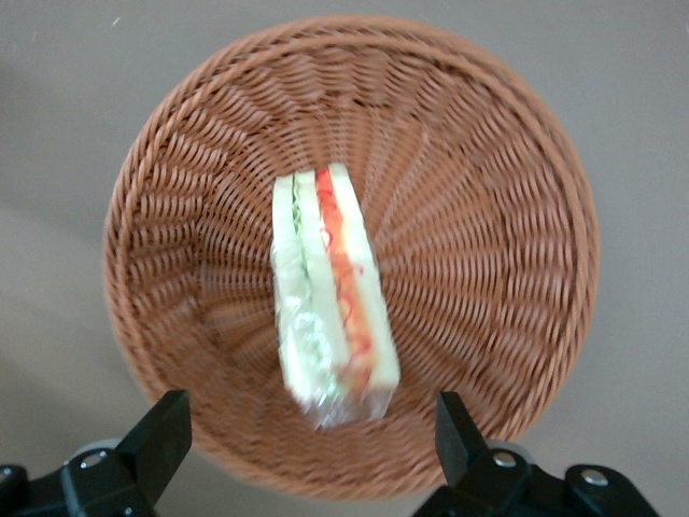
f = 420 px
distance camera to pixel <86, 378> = 31.6 centimetres
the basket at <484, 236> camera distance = 28.6 centimetres
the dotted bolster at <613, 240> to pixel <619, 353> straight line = dotted bolster not found
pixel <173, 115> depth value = 23.6 centimetres
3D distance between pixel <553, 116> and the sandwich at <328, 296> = 16.6 centimetres
